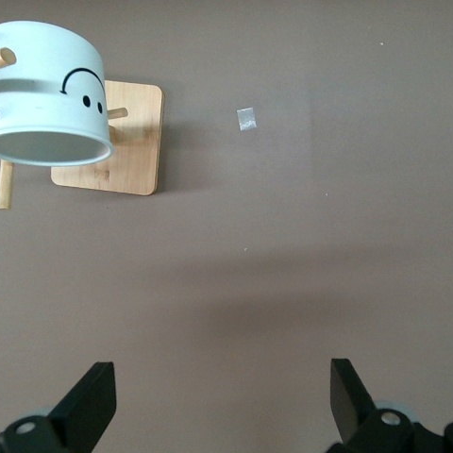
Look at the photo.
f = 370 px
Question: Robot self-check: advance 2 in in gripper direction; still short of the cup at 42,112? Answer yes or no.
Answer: Yes

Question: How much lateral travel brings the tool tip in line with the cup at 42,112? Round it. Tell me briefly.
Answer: 5 in left, approximately.

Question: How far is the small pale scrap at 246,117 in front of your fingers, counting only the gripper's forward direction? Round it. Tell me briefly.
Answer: Still 15 in.

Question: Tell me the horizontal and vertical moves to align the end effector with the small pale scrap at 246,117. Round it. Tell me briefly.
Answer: Shift 0 in right and 8 in up.

